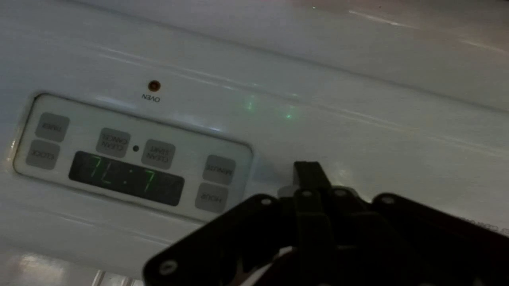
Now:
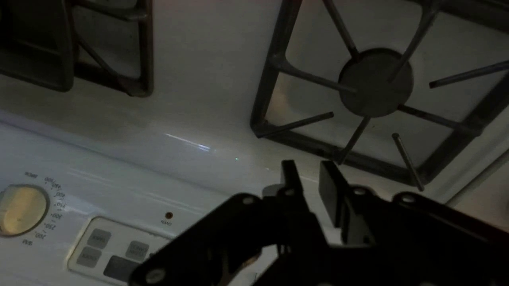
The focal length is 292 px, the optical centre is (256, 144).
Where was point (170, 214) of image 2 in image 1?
[156, 84]
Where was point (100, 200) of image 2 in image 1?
[41, 68]
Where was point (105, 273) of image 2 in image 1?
[71, 177]
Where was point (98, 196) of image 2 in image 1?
[35, 61]
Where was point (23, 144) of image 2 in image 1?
out of view
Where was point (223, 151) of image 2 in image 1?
out of view
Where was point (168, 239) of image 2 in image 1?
[158, 123]
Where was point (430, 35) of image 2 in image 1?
out of view
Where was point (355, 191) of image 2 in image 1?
on the gripper
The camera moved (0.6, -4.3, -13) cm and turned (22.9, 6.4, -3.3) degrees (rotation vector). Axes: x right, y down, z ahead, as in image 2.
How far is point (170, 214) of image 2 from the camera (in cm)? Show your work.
Same point in image 1: (156, 84)
Lens distortion: small
With the camera's turn undone = (156, 84) rotated by (-22.9, -6.4, 3.3) degrees = (119, 195)
Parallax in x = 119 - 170 = -51 px
Pixels from centre = 119 - 256 = -137 px
Depth = (focal length · move right - pixels from centre · move ahead) / parallax = (292 · 0.6 - (-137) · (-13)) / (-51) = (175.2 - 1781) / (-51) = -1605.8 / (-51) = 31.5 cm
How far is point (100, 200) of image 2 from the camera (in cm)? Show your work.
Same point in image 1: (41, 68)
Lens distortion: small
With the camera's turn undone = (41, 68) rotated by (-22.9, -6.4, 3.3) degrees = (-4, 171)
Parallax in x = -4 - 100 = -104 px
Pixels from centre = -4 - 256 = -260 px
Depth = (focal length · move right - pixels from centre · move ahead) / parallax = (292 · 0.6 - (-260) · (-13)) / (-104) = (175.2 - 3380) / (-104) = -3204.8 / (-104) = 30.8 cm
